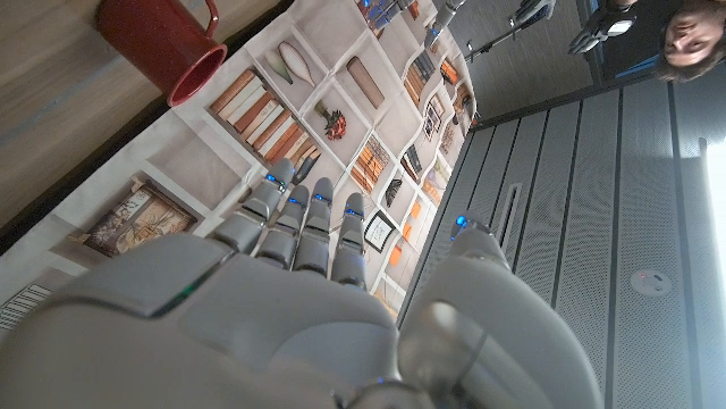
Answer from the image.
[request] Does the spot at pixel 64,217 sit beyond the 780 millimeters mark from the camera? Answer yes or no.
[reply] no
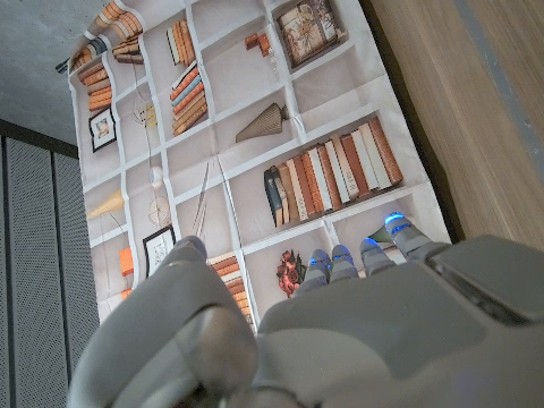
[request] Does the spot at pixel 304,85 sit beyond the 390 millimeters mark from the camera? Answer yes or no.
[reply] yes
